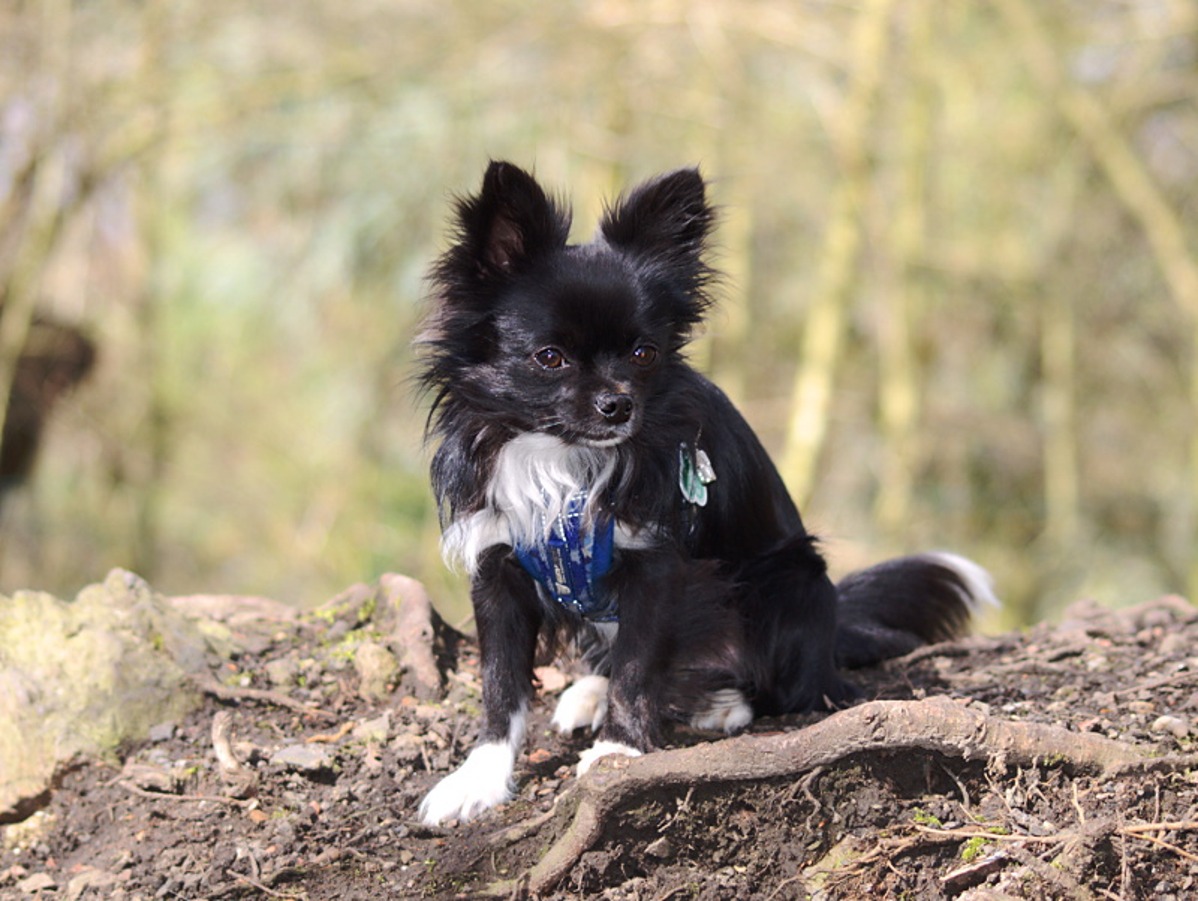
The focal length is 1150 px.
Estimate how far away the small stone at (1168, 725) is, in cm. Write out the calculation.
Edges: (1152, 722), (1189, 731)
True size ≈ 10.5 cm
Apparent size = √((1189 - 1152)² + (731 - 722)²) = 38 px
Distance from the camera = focal length × true size / apparent size = 1150 × 10.5 / 38 = 317.8 cm
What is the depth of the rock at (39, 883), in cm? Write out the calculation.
Edges: (16, 886), (54, 880)
True size ≈ 10.1 cm
Apparent size = √((54 - 16)² + (886 - 880)²) = 38 px
Distance from the camera = focal length × true size / apparent size = 1150 × 10.1 / 38 = 305.7 cm
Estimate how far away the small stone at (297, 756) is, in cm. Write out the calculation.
Edges: (270, 758), (333, 758)
True size ≈ 18.6 cm
Apparent size = 333 - 270 = 63 px
Distance from the camera = focal length × true size / apparent size = 1150 × 18.6 / 63 = 339.5 cm
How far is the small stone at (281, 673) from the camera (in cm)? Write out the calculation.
Edges: (264, 668), (298, 668)
True size ≈ 11.5 cm
Apparent size = 298 - 264 = 34 px
Distance from the camera = focal length × true size / apparent size = 1150 × 11.5 / 34 = 389.0 cm
